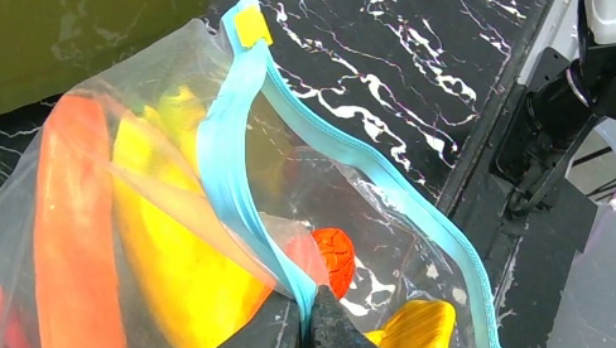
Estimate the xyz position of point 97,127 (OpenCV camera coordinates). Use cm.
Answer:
(-7.7, -1.7, 20.4)

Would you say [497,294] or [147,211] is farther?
[497,294]

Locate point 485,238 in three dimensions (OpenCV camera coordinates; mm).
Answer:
(150, 55, 457)

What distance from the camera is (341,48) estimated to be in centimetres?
49.8

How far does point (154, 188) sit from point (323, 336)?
11.6 centimetres

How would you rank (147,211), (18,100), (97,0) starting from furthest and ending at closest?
(18,100), (97,0), (147,211)

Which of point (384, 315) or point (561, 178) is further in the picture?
point (561, 178)

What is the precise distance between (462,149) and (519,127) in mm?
69

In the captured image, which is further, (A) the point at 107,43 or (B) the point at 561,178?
(B) the point at 561,178

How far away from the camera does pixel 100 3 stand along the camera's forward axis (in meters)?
0.302

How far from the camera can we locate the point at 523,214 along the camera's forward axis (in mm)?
482

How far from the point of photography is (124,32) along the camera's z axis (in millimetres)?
342

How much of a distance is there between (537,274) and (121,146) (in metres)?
0.377

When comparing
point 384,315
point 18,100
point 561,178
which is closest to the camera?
point 18,100

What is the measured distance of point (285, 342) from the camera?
104 millimetres

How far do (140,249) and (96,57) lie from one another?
199 mm

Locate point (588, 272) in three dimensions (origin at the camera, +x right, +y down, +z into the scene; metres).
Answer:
(0.254, 0.089, 0.482)

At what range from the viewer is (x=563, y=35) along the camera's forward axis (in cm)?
63.7

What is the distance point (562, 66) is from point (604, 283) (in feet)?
0.800

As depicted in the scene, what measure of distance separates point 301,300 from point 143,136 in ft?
0.369

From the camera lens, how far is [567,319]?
0.448 metres

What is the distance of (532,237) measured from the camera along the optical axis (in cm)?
47.4

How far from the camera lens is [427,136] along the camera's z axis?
0.486m
